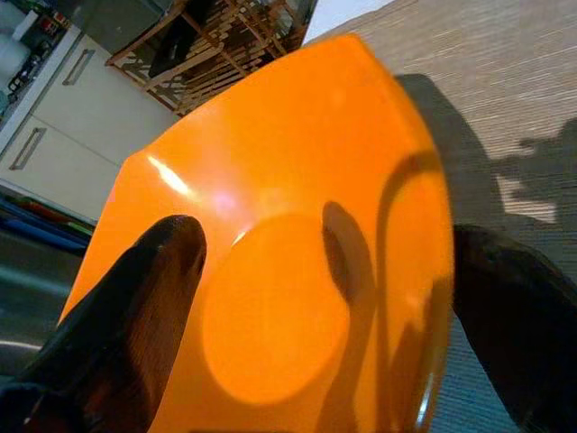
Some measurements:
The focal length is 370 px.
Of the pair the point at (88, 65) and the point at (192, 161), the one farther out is the point at (88, 65).
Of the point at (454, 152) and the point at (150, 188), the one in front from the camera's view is the point at (454, 152).
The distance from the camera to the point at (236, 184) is 19.9 cm.
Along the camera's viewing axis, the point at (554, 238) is 11.5 cm out.
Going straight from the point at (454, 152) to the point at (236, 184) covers 10.9 cm.
